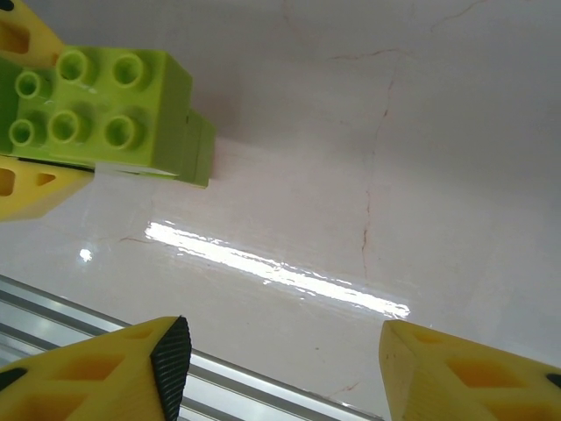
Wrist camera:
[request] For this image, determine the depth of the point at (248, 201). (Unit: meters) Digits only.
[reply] 0.226
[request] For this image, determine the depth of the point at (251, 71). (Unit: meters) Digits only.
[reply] 0.212
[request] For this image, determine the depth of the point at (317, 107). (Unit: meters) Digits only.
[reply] 0.208
